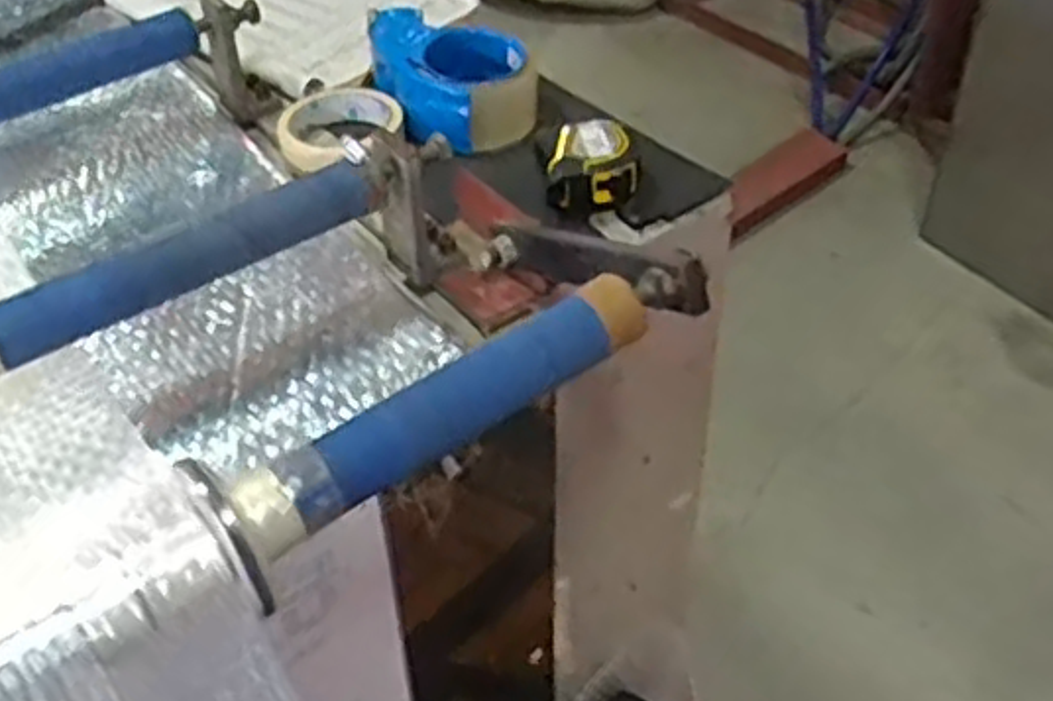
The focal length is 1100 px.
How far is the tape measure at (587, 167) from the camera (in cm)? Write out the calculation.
Edges: (593, 116), (592, 215)
Actual size ≈ 7.0 cm
Apparent size = √((593 − 592)² + (215 − 116)²) = 99 px
Depth = focal length × actual size ÷ apparent size = 1100 × 7.0 ÷ 99 = 77.8 cm
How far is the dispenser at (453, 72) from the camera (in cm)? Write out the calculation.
Edges: (373, 81), (538, 81)
Actual size ≈ 12.9 cm
Apparent size = 538 − 373 = 165 px
Depth = focal length × actual size ÷ apparent size = 1100 × 12.9 ÷ 165 = 86.0 cm
